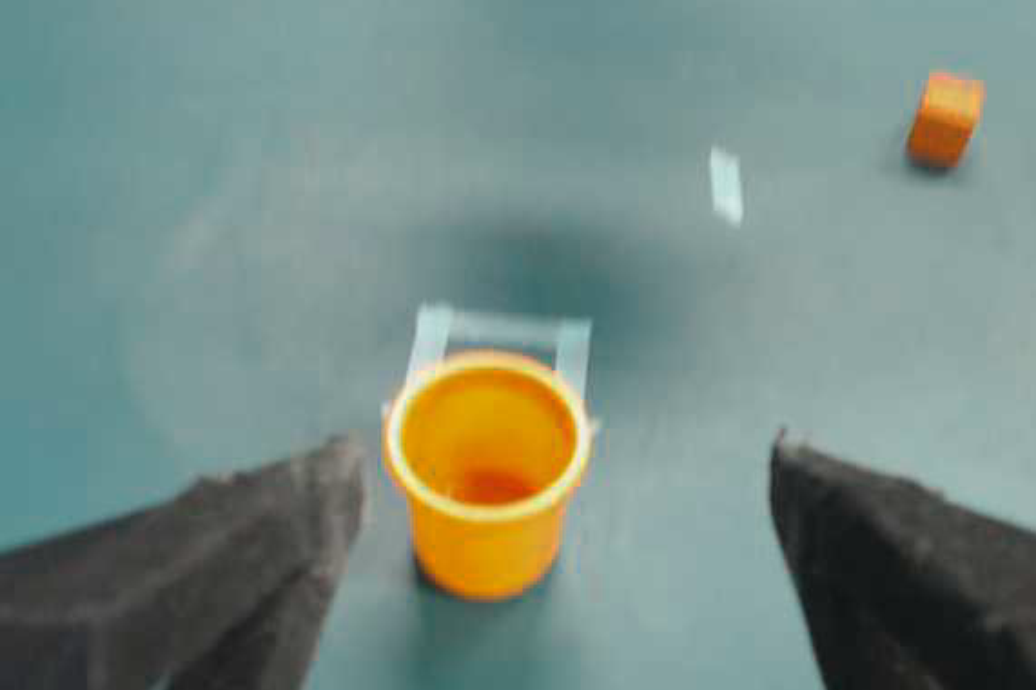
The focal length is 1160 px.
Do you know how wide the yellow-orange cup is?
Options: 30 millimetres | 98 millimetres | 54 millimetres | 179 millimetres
54 millimetres

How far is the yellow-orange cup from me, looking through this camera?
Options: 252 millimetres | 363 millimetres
363 millimetres

